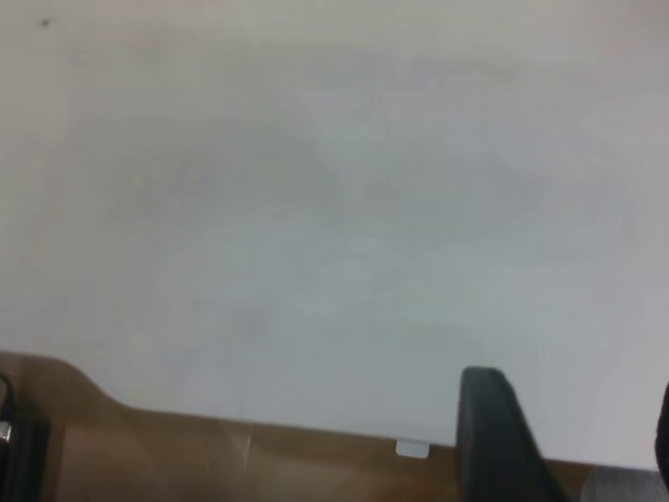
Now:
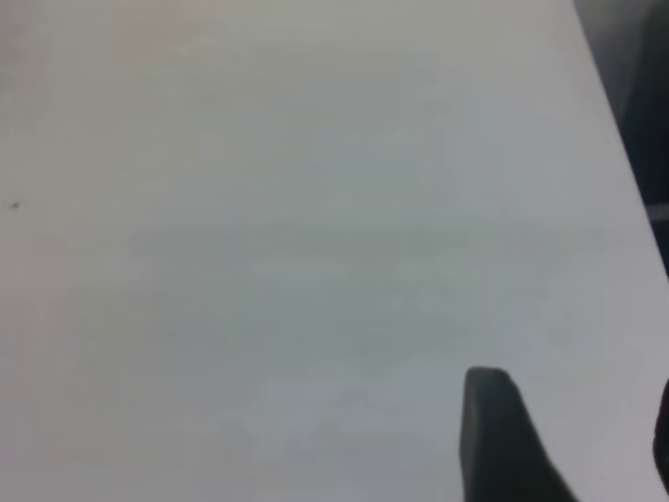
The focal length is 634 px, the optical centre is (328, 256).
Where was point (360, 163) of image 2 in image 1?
[434, 23]
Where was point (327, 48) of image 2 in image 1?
out of view
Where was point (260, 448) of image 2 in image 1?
[293, 325]
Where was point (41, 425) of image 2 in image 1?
[72, 272]
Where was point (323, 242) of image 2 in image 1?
[381, 113]
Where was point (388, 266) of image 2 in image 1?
[449, 149]
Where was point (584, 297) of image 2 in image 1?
[660, 210]
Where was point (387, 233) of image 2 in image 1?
[453, 111]
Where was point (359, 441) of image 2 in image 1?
[394, 331]
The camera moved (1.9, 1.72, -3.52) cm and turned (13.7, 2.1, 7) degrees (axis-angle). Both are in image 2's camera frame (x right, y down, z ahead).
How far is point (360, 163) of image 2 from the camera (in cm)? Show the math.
In image 1: (434, 23)
Lens distortion: small
Corrected for the turn = (434, 23) rotated by (-13.7, -2.1, -7) degrees = (386, 175)
Parallax in x = 386 - 360 = 26 px
Pixels from centre = 386 - 328 = 58 px
Depth = (focal length * move right - pixels from centre * move ahead) / parallax = (634 * 1.9 - 58 * (-3.52)) / 26 = (1204.6 - (-204.16)) / 26 = 1408.76 / 26 = 54.2 cm
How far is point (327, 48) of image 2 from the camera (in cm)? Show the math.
In image 1: out of view, so can't triangulate
Estimated depth ≈ 61.6 cm
